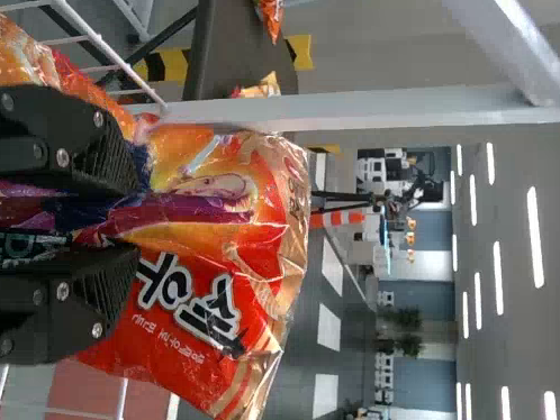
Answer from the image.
The spot at column 235, row 112 and the spot at column 261, row 1 differ in depth, and the closer of them is the spot at column 235, row 112.
The distance between the lens and the spot at column 155, row 366 is 18.8 cm.
Measured from the camera, the spot at column 512, row 21 is 16.0 cm away.
The distance separating the spot at column 551, row 63 and the spot at column 155, row 366 is roughly 21.2 cm.
Going straight from the spot at column 261, row 1 to the spot at column 512, row 21 covers 119.2 cm.
Between the spot at column 324, row 100 and the spot at column 551, row 63, the greater distance from the camera belongs to the spot at column 324, row 100.
From the viewpoint of this photo, the spot at column 271, row 49 is 135.6 cm away.
